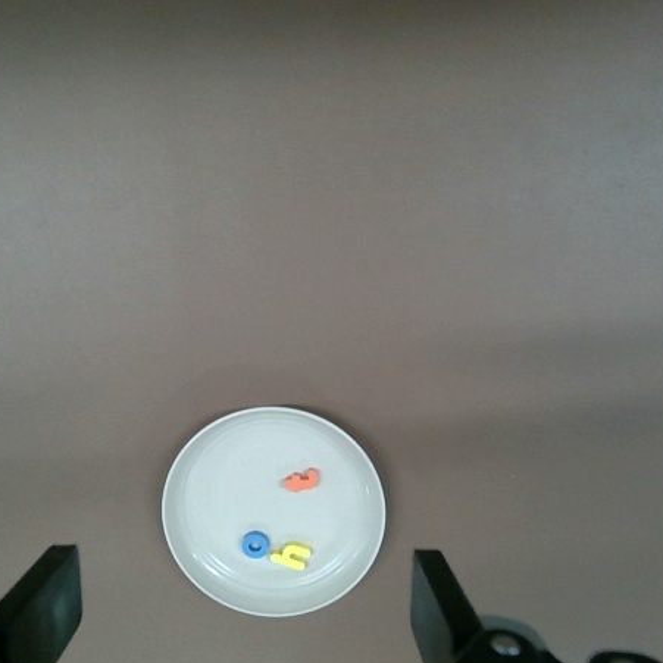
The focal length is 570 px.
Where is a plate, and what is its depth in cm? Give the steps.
Pixel: (274, 471)
Edge pixels: (162, 512), (384, 512)
Apparent span = 384 - 162 = 222 px
Real span ~ 19.8 cm
Depth = focal length * real span / apparent span = 570 * 19.8 / 222 = 50.8 cm
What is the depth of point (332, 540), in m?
0.53
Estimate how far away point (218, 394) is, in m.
0.51
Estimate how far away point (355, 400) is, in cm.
50.9
